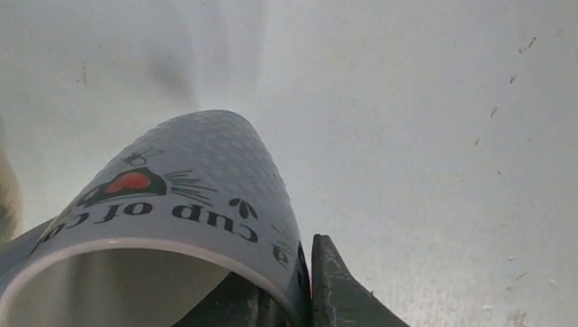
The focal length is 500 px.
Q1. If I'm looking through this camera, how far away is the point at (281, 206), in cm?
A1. approx. 12.9 cm

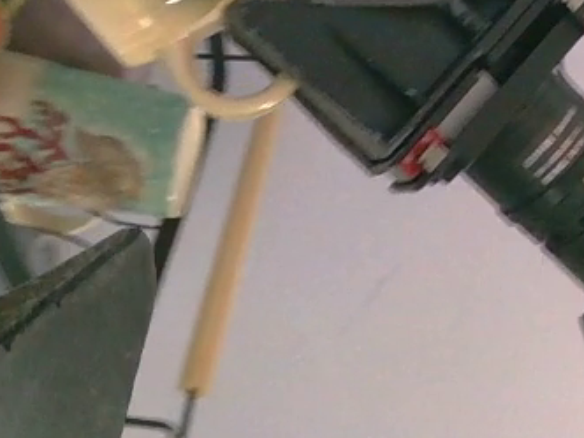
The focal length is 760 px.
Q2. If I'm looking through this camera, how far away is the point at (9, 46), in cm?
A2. approx. 48.7 cm

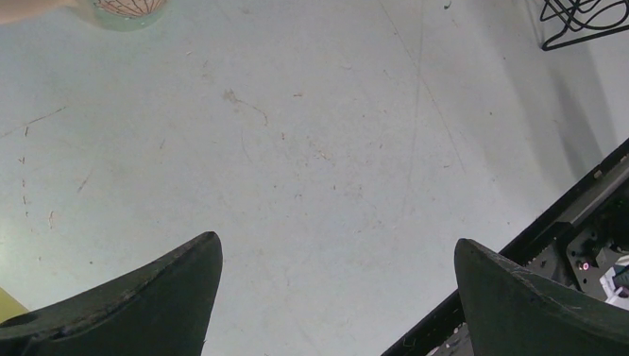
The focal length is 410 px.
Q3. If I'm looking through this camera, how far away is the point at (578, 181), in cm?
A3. approx. 46.7 cm

